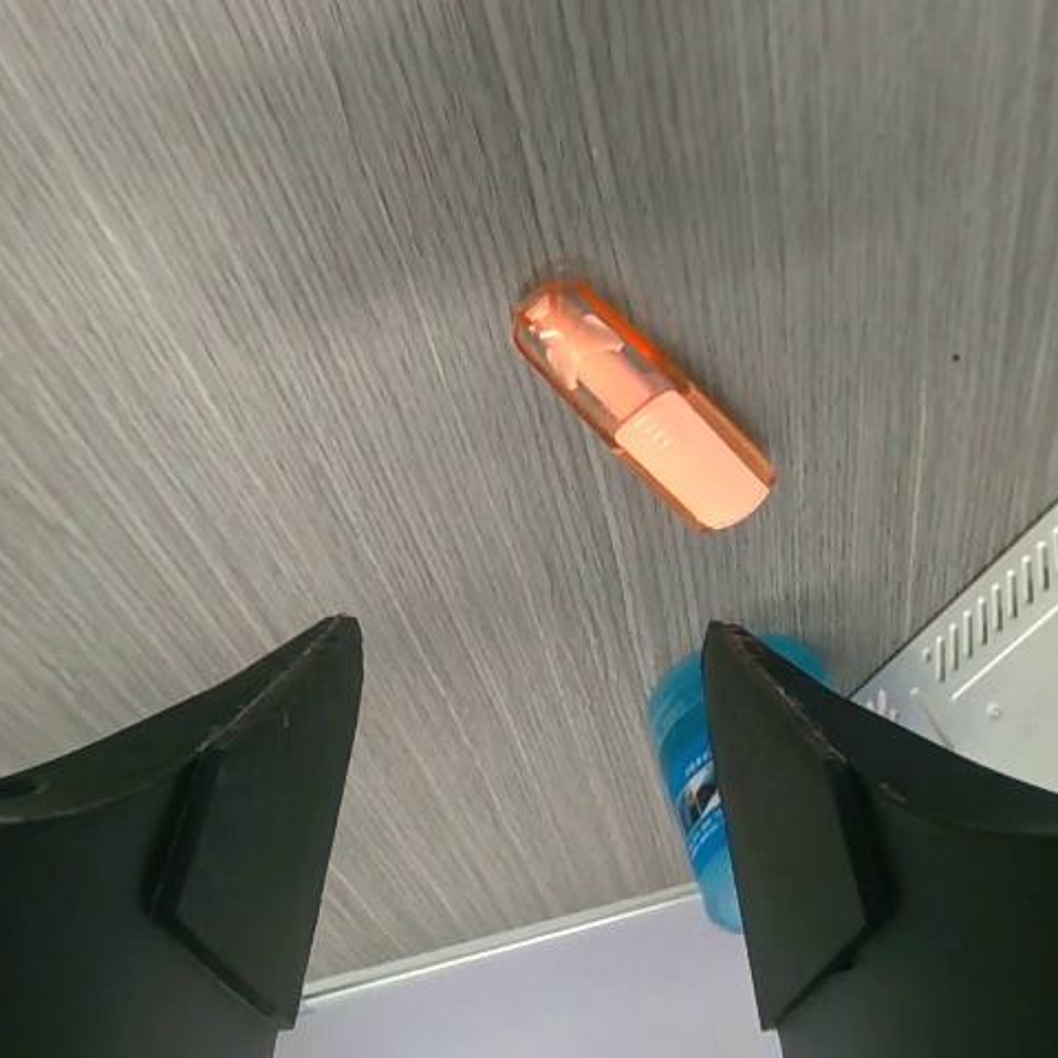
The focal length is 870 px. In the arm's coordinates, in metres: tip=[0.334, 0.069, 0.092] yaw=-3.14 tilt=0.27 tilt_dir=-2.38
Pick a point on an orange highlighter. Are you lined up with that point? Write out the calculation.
Orange highlighter: pixel (607, 369)
Going straight down, the gripper lands at: (470, 399)
Offset right in the picture ≈ 0.030 m
Offset up in the picture ≈ 0.013 m
Picture right, in the arm's axes = (cos(yaw), sin(yaw)) = (cos(-3.14), sin(-3.14)) = (-1.000, -0.002)
Picture up, in the arm's axes = (-sin(yaw), cos(yaw)) = (0.002, -1.000)
Move = offset right × picture right + offset up × picture up = 0.030 × (-1.000, -0.002) + 0.013 × (0.002, -1.000) = (-0.030, -0.013) m
Target = tip + move = (0.334, 0.069) + (-0.030, -0.013) = (0.304, 0.056) m
Distance to move = √((-0.030)² + (-0.013)²) = 0.033 m
Lined up (within 0.02 m)? 0.033 ≥ 0.02, so no
